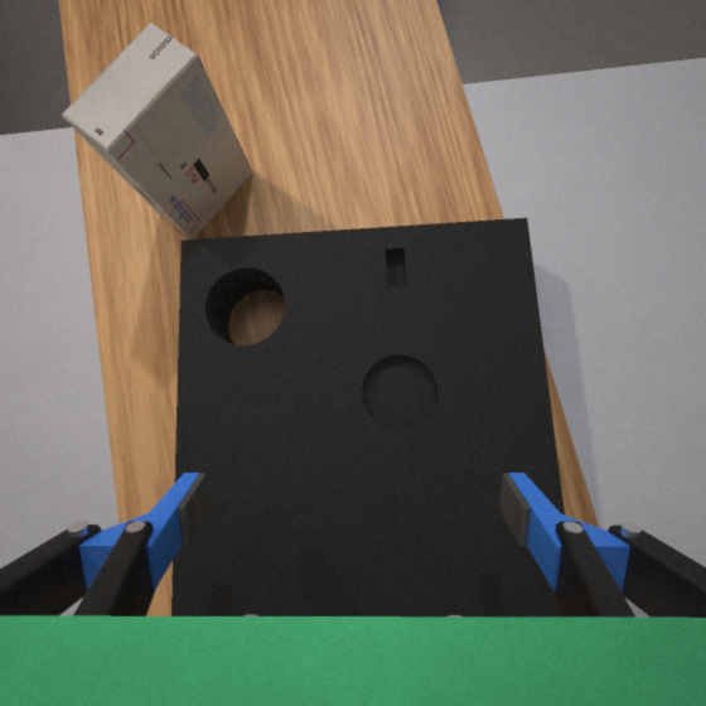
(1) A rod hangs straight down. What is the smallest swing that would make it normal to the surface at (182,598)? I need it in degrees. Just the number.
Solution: 0
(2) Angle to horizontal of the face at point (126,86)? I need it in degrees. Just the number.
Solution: 0
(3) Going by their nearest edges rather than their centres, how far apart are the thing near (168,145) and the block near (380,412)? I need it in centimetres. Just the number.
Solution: 1.7
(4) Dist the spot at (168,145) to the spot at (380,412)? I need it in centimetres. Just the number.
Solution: 14.8
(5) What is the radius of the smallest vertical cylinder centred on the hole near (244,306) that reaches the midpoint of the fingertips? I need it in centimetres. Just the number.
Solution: 9.3
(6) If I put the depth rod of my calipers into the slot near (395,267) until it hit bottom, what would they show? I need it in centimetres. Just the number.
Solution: 0.6
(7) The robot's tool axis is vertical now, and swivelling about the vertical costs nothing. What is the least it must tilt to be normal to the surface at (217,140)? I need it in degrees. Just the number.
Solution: 90
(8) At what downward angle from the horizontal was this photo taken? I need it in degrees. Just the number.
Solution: 79
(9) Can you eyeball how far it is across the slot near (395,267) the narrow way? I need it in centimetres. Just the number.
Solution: 0.9
